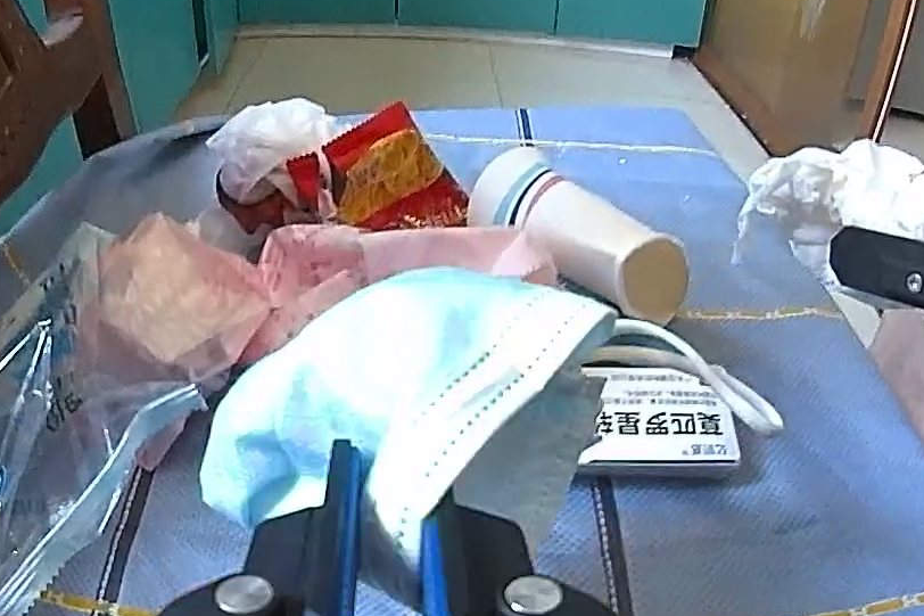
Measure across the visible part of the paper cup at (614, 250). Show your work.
True size ~ 9.3 cm
Edges: (482, 173), (686, 292)
Size in the image = sqrt((686 - 482)**2 + (292 - 173)**2) = 236 px
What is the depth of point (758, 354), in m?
0.271
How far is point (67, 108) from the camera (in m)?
0.334
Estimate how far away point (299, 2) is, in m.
1.715
